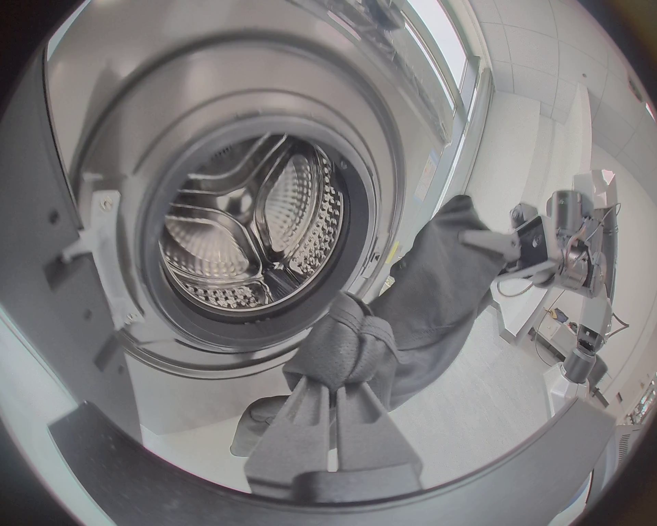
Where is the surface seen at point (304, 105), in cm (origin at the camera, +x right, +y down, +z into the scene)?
(-2.1, -14.7, 13.1)

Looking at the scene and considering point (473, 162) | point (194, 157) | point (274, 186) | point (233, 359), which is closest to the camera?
point (194, 157)

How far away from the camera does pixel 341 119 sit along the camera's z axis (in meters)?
0.161

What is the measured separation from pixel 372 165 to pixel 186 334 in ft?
1.065

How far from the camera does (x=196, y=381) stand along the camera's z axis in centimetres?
20.7

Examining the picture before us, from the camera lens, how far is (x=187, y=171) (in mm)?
103

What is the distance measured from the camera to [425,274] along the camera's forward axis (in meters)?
0.140

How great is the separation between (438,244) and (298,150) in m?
0.448

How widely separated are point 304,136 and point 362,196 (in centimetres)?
12.9

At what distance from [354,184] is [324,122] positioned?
103mm

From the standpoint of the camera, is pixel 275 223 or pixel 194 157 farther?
pixel 275 223

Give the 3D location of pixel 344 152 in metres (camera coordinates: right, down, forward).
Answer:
(0.018, -0.122, 0.178)

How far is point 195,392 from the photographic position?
0.699 ft

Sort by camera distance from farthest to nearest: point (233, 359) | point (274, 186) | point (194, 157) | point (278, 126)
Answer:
point (274, 186) > point (233, 359) > point (278, 126) > point (194, 157)

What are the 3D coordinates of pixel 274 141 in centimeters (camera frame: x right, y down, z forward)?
(-13.3, -30.3, 38.0)

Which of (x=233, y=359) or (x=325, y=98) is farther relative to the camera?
(x=233, y=359)

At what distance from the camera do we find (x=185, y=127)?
8.7 cm

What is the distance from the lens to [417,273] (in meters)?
0.143

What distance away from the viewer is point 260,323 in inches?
11.94

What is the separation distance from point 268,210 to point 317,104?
363 millimetres

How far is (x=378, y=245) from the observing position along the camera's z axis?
1.105 ft

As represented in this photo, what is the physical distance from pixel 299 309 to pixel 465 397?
35.87 inches

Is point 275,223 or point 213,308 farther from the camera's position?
point 275,223
